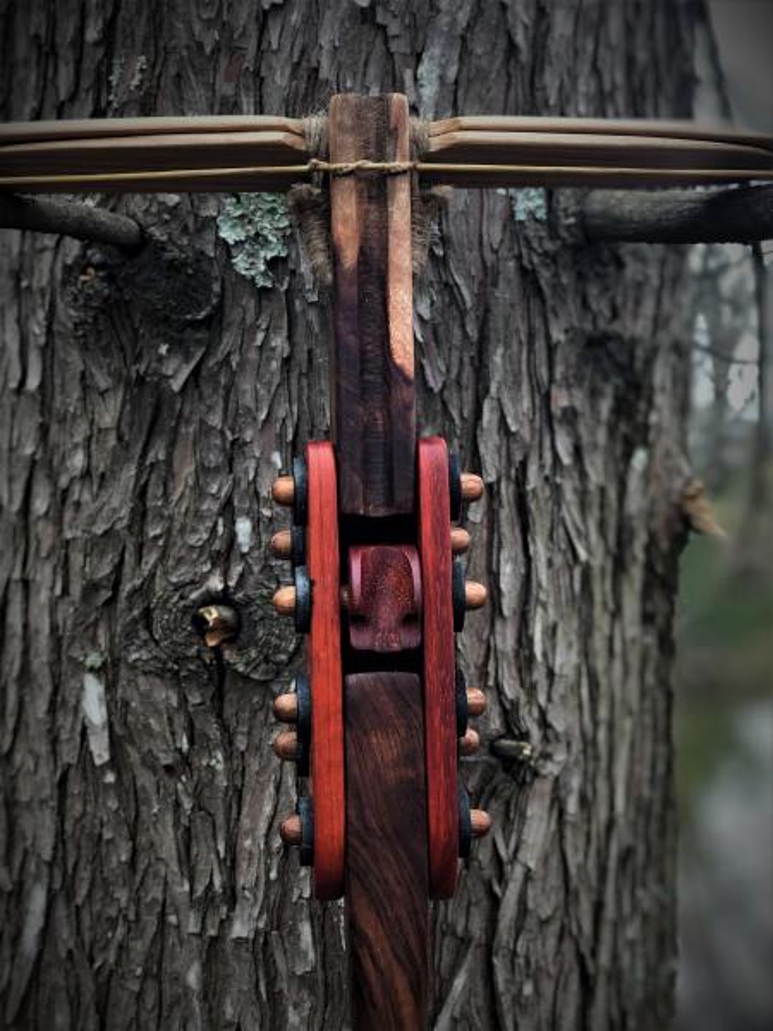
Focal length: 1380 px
In the real world, the longest dimension of the dark wood trigger block is about 4 centimetres.
For the green lichen at (255, 234), the width is 4 centimetres.
For the dark wood trigger block, the width is 3 centimetres.
From the look of it, the dark wood trigger block is 54 centimetres from the camera.
The distance from the camera to the green lichen at (255, 234) is 73 centimetres.
